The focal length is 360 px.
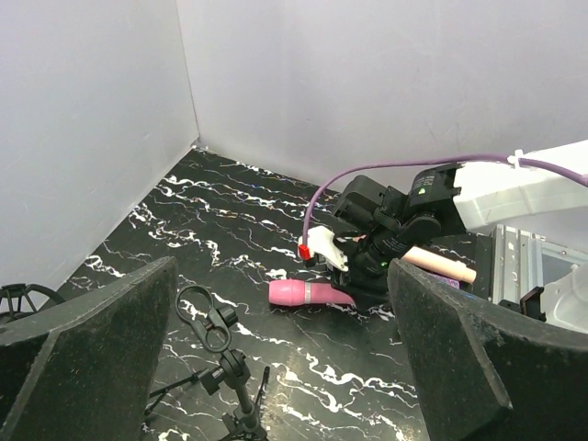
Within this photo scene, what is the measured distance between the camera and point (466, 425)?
8.7cm

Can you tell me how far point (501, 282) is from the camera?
68.8 centimetres

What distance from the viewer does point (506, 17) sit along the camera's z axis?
19.46 inches

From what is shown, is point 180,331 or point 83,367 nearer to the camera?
point 83,367

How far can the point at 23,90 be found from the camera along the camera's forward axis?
499 mm

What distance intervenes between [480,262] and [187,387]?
59.3 cm

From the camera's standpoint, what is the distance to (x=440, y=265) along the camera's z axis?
2.194 ft

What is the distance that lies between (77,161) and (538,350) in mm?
701

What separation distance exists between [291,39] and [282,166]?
0.30 m

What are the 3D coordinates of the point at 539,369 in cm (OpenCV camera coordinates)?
(4.4, 2.6, 6.2)

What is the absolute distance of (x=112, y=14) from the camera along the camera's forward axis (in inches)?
23.35

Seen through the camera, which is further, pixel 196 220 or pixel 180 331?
pixel 196 220

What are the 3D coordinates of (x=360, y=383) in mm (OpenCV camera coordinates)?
(114, 249, 558)

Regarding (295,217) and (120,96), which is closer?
(120,96)

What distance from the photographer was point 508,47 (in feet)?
1.69

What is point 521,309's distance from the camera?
0.54 meters

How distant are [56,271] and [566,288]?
79.2cm

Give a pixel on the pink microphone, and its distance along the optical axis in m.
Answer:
[308, 292], 0.607 m
